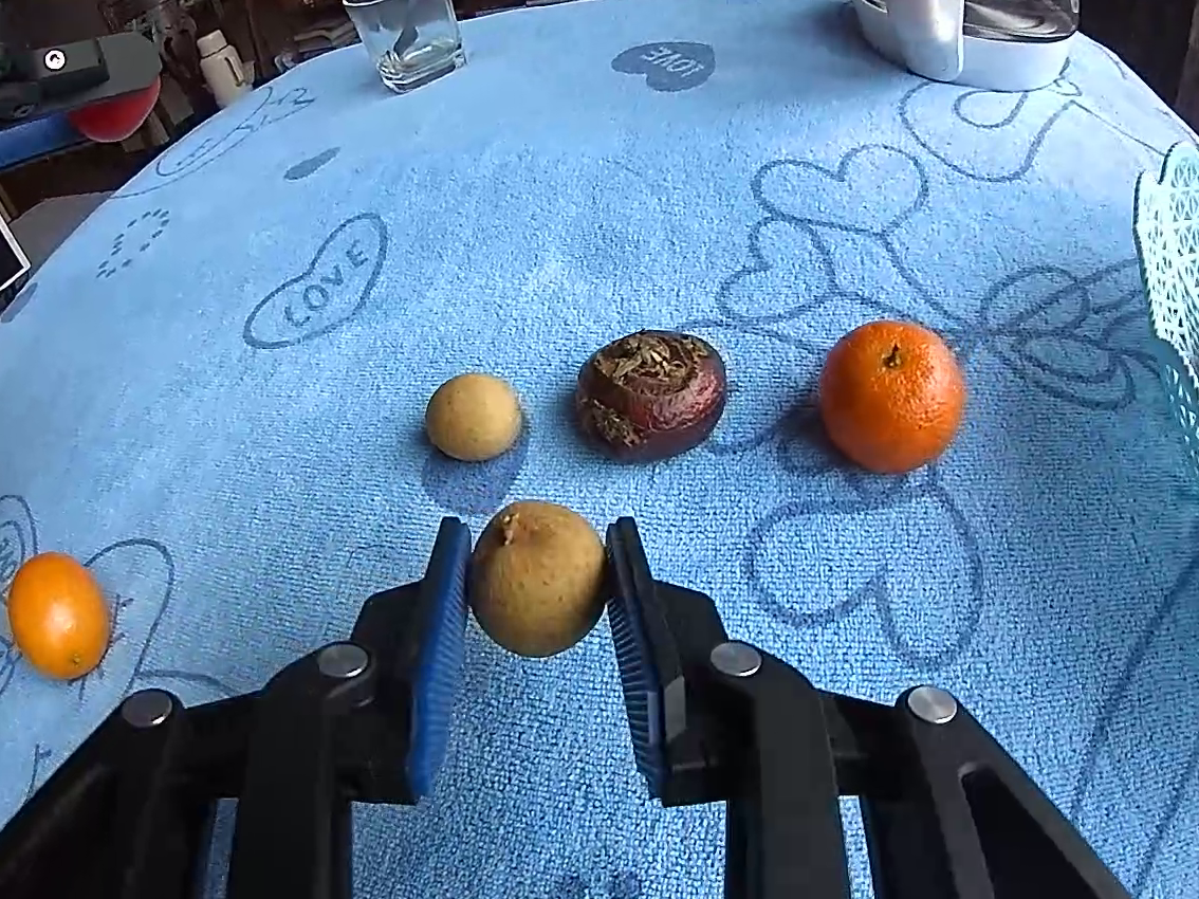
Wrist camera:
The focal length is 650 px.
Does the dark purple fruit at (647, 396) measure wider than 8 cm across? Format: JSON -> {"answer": false}
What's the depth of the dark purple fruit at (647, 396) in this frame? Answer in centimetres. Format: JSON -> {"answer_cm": 16.2}
